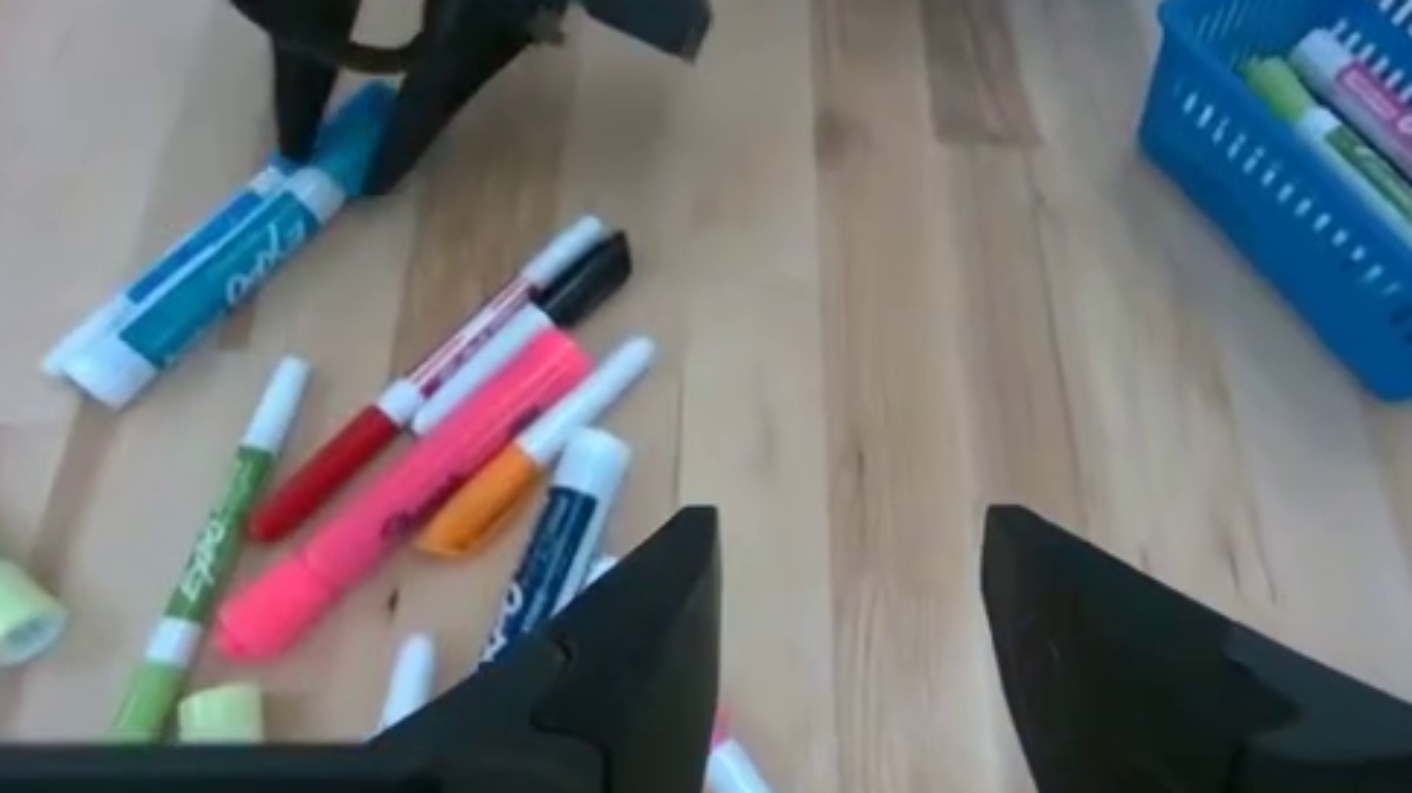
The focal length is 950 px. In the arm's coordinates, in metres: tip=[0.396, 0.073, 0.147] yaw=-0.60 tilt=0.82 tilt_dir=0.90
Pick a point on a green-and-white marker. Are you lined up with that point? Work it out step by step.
Green-and-white marker: at (158, 680)
Going straight down, the gripper lands at: (756, 709)
Offset right in the image ≈ -0.150 m
Offset up in the image ≈ 0.004 m
Image right, in the arm's axes = (cos(yaw), sin(yaw)) = (cos(-0.60), sin(-0.60)) = (0.825, -0.565)
Image up, in the arm's axes = (-sin(yaw), cos(yaw)) = (0.565, 0.825)
Move = offset right * image right + offset up * image up = -0.150 * (0.825, -0.565) + 0.004 * (0.565, 0.825) = (-0.121, 0.088) m
Target = tip + move = (0.396, 0.073) + (-0.121, 0.088) = (0.275, 0.161) m
Length of the move = sqrt((-0.121)^2 + 0.088^2) = 0.150 m
Lined up (within 0.02 m)? 0.150 >= 0.02, so no
